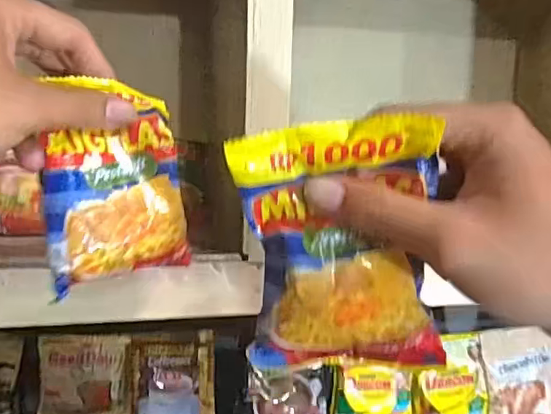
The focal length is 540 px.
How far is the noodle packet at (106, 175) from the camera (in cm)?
29.0
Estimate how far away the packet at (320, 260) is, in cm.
23.9
